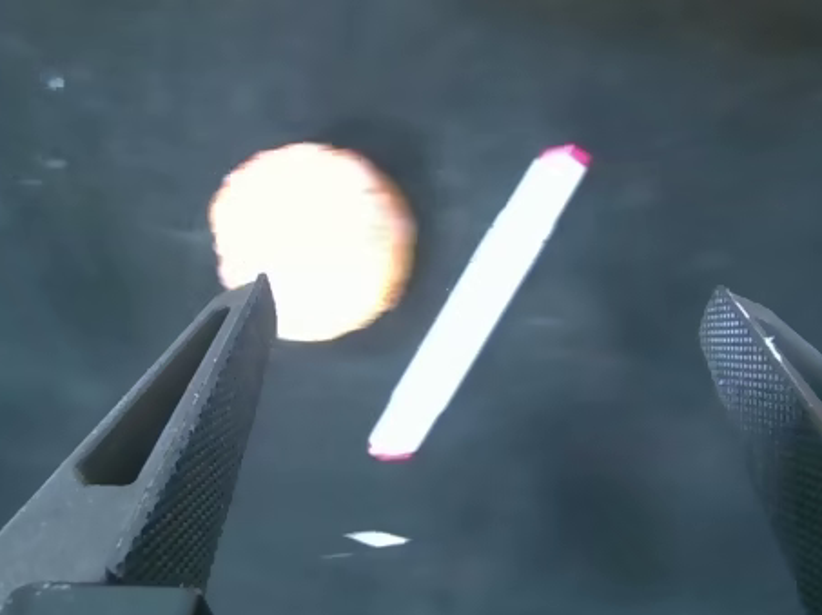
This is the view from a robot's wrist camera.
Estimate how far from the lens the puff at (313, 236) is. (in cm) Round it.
around 23 cm
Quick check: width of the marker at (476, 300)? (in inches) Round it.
around 1 in
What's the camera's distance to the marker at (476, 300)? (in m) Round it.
around 0.25 m
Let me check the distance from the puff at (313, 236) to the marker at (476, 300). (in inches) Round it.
around 3 in
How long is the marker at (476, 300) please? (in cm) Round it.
around 17 cm
